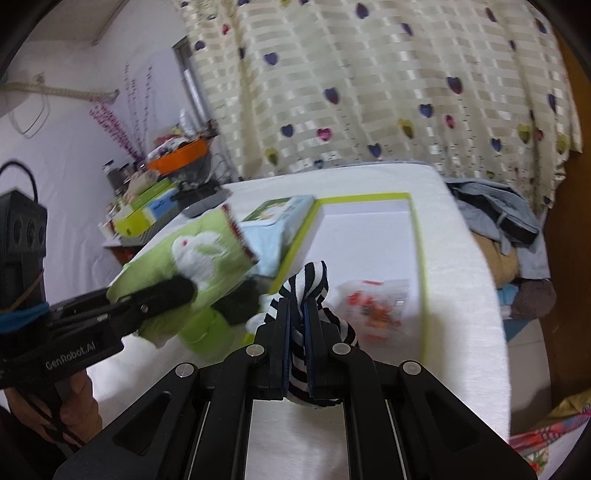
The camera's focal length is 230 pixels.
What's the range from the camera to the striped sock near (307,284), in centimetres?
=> 12.4 centimetres
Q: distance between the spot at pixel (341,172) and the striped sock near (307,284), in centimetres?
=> 47.3 centimetres
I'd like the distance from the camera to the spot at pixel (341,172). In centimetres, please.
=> 53.5 centimetres
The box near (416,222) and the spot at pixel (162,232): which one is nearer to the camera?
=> The box near (416,222)
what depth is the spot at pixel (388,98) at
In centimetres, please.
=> 55.0 centimetres
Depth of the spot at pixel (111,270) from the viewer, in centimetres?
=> 101.3 centimetres
